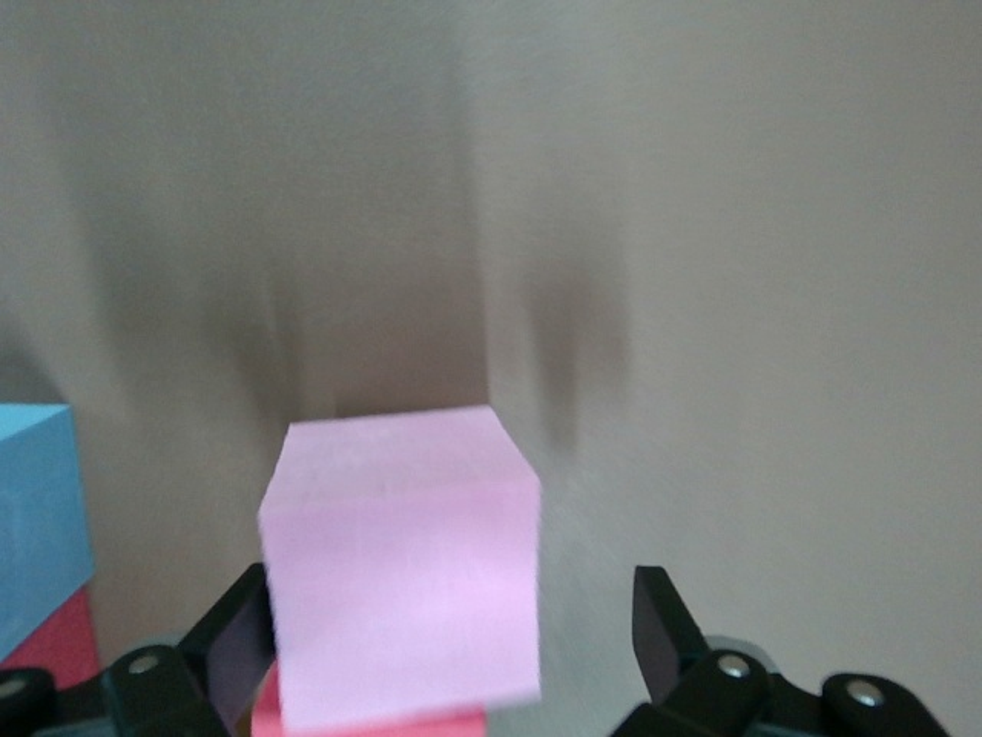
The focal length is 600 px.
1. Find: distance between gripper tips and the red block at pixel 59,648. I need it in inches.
The gap is 5.2 in.
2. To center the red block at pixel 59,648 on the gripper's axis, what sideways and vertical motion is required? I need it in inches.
The gripper should go 5.0 in to the left and 1.0 in down.
